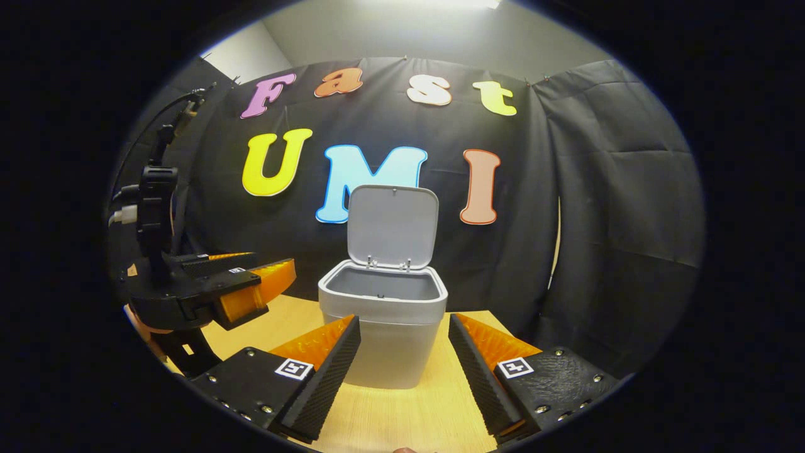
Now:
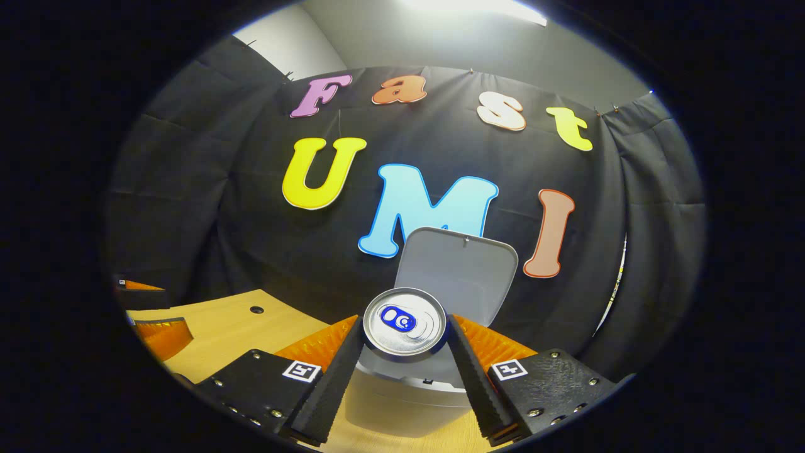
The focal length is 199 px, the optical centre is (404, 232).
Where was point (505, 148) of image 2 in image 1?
[432, 121]
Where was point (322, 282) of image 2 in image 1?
[292, 257]
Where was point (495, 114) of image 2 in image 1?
[423, 93]
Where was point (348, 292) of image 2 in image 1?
[313, 261]
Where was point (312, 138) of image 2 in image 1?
[264, 134]
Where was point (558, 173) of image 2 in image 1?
[482, 136]
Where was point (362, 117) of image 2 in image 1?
[307, 110]
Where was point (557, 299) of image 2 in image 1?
[503, 244]
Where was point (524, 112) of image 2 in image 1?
[451, 89]
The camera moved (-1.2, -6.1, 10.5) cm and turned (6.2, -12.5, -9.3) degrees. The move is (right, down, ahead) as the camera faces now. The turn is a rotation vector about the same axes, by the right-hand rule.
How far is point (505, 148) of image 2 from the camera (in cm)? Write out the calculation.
Match in image 1: (432, 121)
Lens distortion: too large to triangulate
Estimated depth ≈ 50.2 cm
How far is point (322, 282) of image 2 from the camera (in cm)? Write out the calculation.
Match in image 1: (292, 257)
Lens distortion: too large to triangulate
Estimated depth ≈ 58.1 cm
